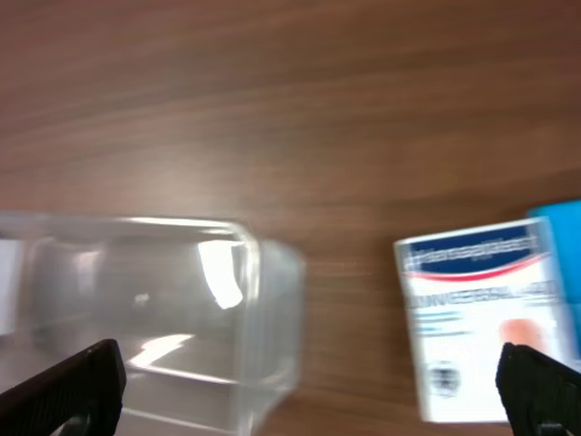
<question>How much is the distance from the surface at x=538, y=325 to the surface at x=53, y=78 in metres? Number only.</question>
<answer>0.484</answer>
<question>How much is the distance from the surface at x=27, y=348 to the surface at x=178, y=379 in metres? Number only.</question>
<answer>0.173</answer>
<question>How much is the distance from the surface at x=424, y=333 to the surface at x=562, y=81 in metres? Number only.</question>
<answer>0.189</answer>
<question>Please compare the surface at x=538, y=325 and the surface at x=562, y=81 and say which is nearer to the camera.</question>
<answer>surface at x=538, y=325</answer>
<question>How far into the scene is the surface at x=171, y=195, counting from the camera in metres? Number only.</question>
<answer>0.350</answer>
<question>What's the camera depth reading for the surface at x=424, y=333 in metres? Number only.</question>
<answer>0.228</answer>
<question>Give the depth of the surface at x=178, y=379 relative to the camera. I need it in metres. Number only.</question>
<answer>0.327</answer>
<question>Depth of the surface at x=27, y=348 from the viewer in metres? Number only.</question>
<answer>0.393</answer>
